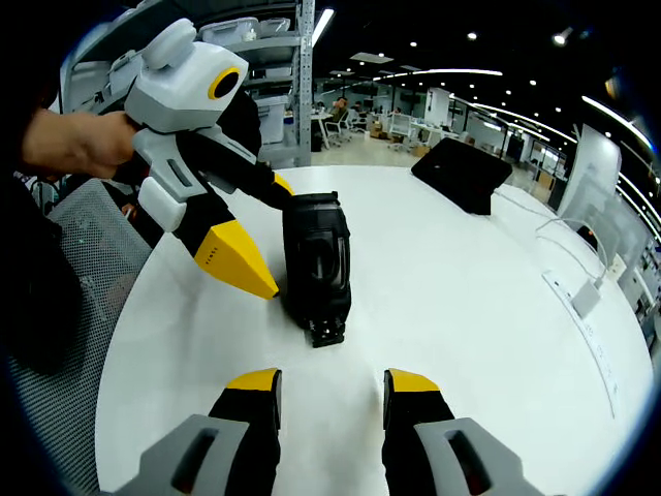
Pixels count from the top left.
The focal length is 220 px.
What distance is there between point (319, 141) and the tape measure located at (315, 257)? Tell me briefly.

That's roughly 3.83 m.

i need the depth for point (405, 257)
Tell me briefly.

0.25 m or so.

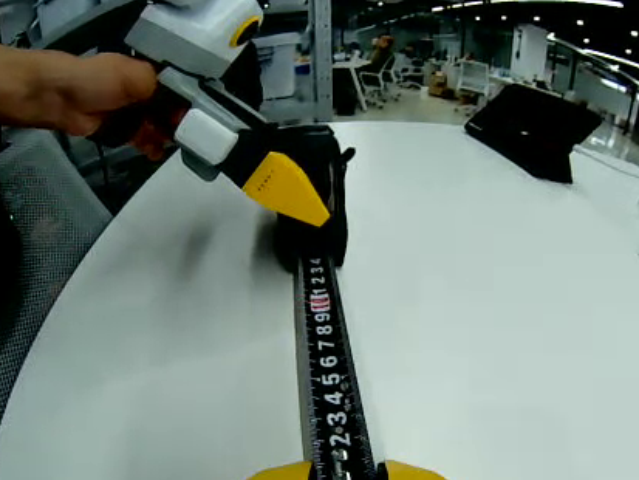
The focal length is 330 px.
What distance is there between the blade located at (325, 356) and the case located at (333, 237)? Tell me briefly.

That's roughly 0.08 m.

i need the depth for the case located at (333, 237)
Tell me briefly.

0.21 m or so.

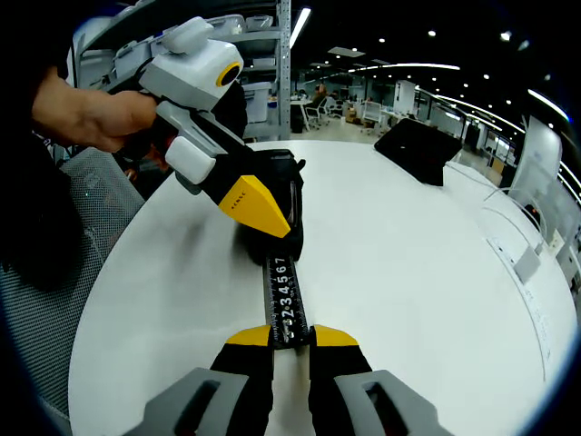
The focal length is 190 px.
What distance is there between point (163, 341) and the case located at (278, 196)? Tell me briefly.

That's roughly 0.15 m.

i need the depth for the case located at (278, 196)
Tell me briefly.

0.15 m or so.

